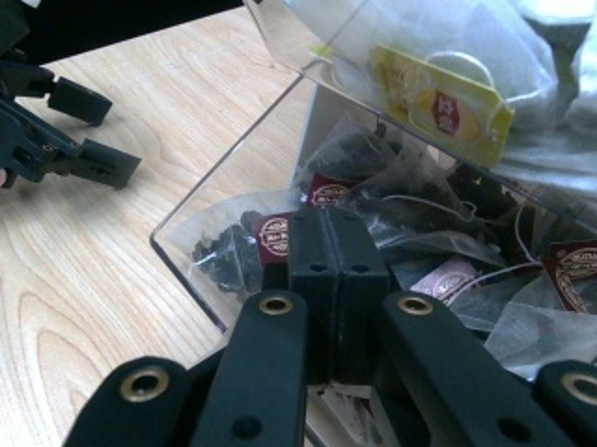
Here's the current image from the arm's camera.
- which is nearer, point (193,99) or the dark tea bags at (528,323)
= dark tea bags at (528,323)
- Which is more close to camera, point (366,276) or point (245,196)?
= point (366,276)
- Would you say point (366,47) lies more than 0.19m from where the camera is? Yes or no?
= No.
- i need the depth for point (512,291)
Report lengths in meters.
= 0.116
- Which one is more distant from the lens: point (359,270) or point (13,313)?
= point (13,313)
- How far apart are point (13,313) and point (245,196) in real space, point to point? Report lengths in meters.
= 0.147
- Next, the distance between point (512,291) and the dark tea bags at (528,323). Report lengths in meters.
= 0.014
